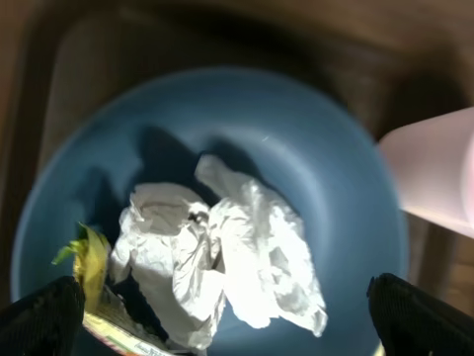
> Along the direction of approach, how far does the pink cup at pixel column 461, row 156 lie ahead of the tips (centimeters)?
7.0
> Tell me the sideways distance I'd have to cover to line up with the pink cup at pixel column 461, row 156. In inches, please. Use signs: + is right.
+4.5
